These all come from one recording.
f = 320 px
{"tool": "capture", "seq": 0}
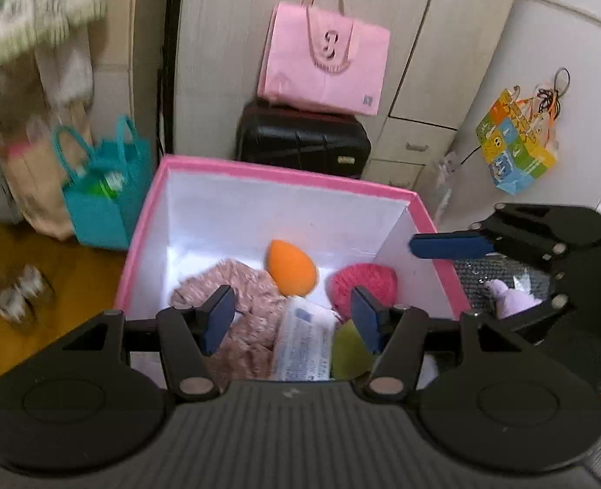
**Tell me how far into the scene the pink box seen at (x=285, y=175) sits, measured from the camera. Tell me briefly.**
Roughly 236 millimeters from the viewpoint.

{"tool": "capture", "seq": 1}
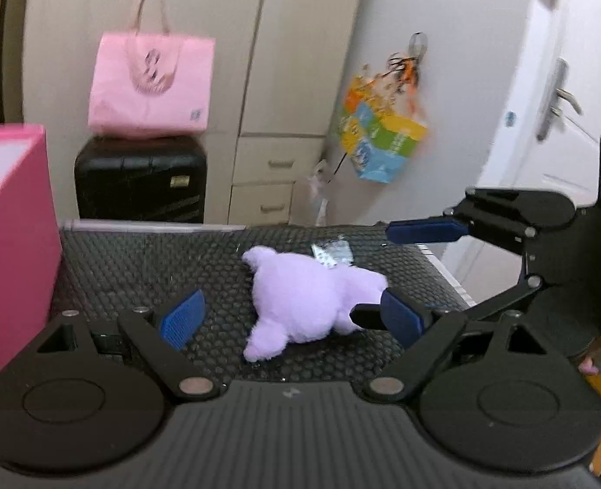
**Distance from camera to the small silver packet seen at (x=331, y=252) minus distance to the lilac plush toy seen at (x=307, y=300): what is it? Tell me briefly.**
Close to 103 millimeters.

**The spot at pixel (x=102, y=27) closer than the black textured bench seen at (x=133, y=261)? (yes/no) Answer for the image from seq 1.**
No

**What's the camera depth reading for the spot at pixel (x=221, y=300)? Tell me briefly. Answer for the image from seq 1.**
Depth: 242 millimeters.

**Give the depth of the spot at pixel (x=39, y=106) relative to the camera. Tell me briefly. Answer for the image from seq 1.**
Close to 628 millimeters.

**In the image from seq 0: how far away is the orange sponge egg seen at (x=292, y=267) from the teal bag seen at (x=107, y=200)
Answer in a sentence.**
It comes to 620 millimeters.

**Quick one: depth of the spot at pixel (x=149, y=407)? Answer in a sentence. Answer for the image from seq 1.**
The camera is 51 millimeters from the spot at pixel (x=149, y=407).

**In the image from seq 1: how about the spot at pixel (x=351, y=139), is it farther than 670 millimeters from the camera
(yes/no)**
Yes

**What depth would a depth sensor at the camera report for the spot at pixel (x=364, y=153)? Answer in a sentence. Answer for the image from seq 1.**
It's about 809 millimeters away.

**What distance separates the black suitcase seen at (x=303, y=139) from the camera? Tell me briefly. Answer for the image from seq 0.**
Maybe 784 millimeters.

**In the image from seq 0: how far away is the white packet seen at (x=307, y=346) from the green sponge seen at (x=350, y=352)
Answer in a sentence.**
It's about 34 millimeters.

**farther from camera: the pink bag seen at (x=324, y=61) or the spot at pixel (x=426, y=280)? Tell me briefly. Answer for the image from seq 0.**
The pink bag seen at (x=324, y=61), by depth.

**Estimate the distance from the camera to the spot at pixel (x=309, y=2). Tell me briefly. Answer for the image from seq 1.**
Roughly 814 millimeters.

